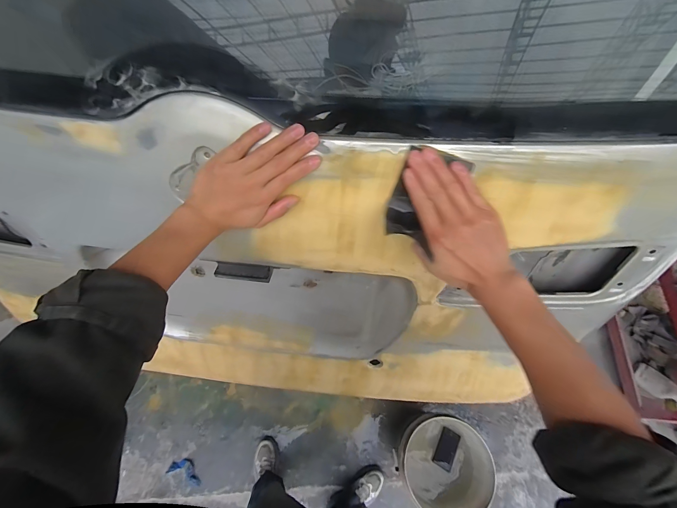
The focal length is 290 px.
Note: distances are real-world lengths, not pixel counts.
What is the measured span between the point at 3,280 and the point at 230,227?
68.2 cm

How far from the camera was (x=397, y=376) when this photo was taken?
706 mm

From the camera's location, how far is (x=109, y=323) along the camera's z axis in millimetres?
253

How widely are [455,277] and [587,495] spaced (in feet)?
0.69

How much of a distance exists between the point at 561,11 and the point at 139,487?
9.780 ft

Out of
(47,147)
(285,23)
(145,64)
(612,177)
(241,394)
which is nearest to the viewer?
(145,64)

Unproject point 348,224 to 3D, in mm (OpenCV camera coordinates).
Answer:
(14, -40, 391)

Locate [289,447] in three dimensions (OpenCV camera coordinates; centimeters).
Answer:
(-22.9, 90.3, 134.3)

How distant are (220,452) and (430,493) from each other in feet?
2.99

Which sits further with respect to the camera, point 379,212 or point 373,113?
point 379,212

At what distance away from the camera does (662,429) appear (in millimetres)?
1365

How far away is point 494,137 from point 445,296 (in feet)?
0.89

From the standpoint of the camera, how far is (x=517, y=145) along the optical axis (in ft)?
1.05

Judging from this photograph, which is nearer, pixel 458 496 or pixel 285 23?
pixel 458 496

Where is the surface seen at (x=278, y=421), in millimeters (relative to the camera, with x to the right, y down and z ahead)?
(-289, 804, 1381)

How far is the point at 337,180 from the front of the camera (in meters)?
0.35

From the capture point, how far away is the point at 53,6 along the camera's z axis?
37.06 inches

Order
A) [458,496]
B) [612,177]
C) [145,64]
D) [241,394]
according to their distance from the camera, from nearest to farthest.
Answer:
[145,64] < [612,177] < [458,496] < [241,394]

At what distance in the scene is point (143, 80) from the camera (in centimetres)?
30.6

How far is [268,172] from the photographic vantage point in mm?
330

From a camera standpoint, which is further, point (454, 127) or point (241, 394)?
point (241, 394)

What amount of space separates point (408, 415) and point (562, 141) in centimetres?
134.9

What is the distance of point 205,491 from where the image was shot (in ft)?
4.07
